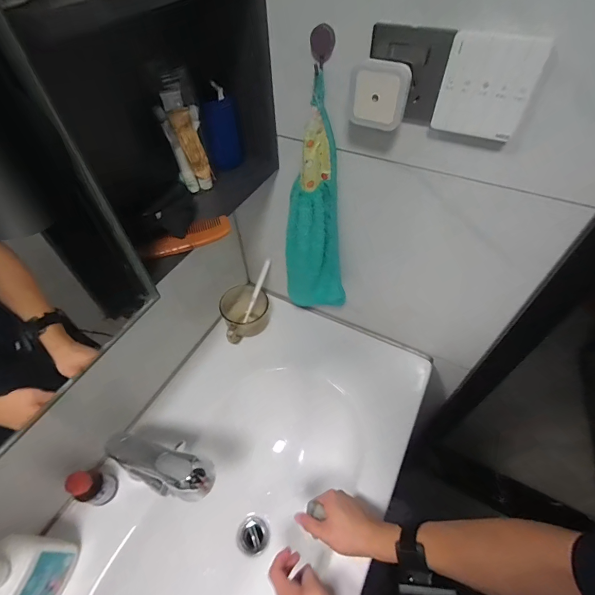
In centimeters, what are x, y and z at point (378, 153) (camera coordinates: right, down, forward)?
(11.2, -20.0, 47.1)

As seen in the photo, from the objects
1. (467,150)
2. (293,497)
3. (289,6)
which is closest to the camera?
(467,150)

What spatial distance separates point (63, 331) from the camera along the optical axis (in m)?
0.67

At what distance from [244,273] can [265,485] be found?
0.48m

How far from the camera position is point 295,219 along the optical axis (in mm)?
557

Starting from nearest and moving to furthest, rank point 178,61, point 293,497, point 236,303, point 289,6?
point 178,61
point 289,6
point 293,497
point 236,303

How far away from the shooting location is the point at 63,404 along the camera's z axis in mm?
592

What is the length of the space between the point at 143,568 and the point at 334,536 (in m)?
0.37

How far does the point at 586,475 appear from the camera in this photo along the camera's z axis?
53.03 inches

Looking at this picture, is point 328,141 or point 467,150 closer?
point 467,150

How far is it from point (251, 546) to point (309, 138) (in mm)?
744

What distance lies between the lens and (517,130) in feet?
1.19

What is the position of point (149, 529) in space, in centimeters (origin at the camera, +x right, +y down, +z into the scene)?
(-26.9, 42.1, 61.4)

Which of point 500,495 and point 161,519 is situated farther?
point 500,495

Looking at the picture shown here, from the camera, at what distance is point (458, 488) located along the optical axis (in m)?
1.36

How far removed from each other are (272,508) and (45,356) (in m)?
0.55

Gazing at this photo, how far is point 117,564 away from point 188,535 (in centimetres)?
12.1

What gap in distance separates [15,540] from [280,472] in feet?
1.43

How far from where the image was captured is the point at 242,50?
0.44 meters

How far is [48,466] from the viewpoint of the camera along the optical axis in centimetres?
56.4

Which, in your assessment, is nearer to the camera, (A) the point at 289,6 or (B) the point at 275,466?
(A) the point at 289,6

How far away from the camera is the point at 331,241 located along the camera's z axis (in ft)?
1.99

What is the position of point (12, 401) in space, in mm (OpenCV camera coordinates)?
(-497, 181, 590)
